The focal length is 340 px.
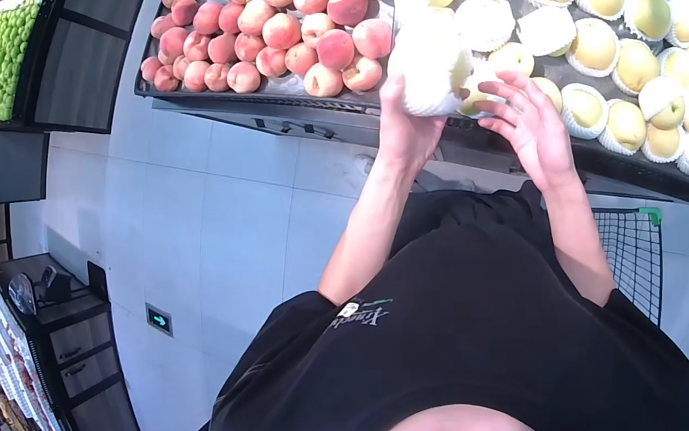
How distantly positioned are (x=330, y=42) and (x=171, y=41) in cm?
46.7

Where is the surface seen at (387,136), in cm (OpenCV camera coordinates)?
(4.6, -8.6, 36.1)

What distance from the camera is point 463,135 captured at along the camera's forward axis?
1394mm

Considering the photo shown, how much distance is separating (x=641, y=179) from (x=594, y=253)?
1.537 ft

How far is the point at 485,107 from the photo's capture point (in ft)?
1.231

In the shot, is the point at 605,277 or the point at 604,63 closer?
the point at 605,277

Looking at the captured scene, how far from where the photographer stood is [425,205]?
0.562 m

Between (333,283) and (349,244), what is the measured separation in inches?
2.37

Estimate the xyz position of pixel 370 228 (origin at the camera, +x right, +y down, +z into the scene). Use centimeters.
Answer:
(3.3, 1.7, 42.3)

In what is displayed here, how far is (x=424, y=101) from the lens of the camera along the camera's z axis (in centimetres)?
32.6

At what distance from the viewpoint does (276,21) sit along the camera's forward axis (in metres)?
0.585

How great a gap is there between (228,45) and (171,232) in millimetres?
1803

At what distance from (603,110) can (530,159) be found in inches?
11.30

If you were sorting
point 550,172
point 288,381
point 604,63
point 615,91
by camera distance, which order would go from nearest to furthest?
point 288,381 → point 550,172 → point 604,63 → point 615,91

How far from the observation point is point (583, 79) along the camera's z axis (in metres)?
0.490

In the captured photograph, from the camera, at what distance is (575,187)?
32.3cm

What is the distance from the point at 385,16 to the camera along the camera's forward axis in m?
0.576

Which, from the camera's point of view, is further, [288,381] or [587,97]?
[587,97]

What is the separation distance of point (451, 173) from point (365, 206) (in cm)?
121.8

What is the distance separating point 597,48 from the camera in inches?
16.32

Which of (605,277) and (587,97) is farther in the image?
(587,97)

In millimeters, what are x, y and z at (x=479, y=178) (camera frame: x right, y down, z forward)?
(678, -187, 1611)

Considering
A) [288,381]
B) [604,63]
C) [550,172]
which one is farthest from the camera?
[604,63]
